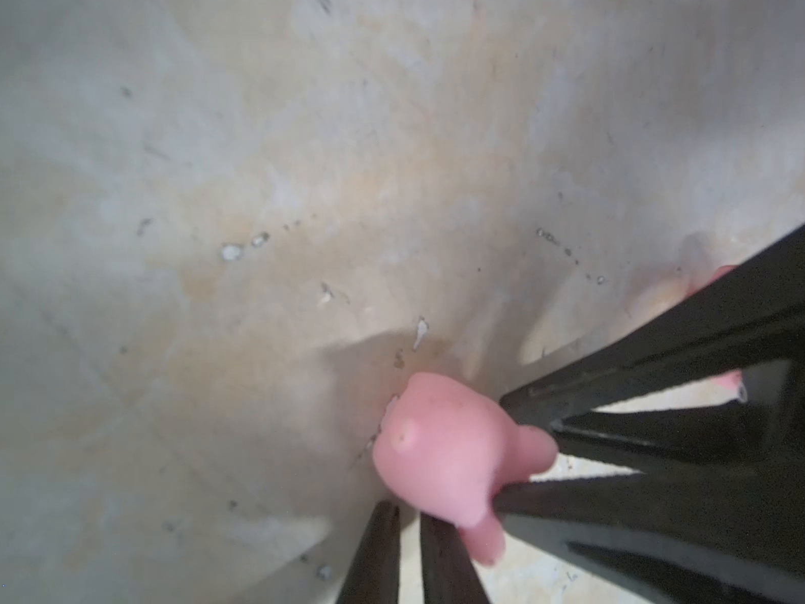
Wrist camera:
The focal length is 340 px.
Prompt: What's the move from fingertips to the pink pig at column 451, row 448, per gripper axis?
Response: right: 1.2 cm, up: 3.0 cm, back: 0.9 cm

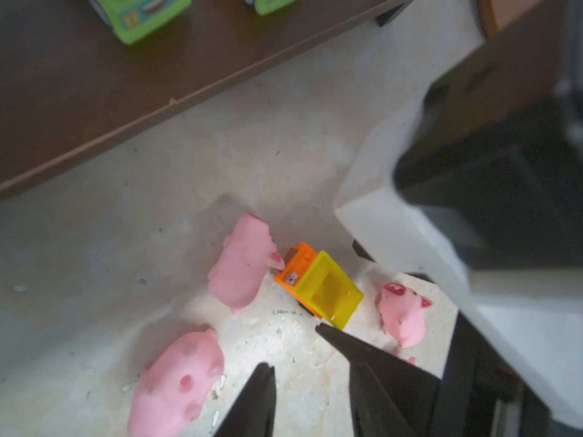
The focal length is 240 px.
Prompt: What's the move from fingertips to the pig at column 176, row 383, per gripper axis?
Response: left: 5.8 cm, down: 2.3 cm, forward: 0.8 cm

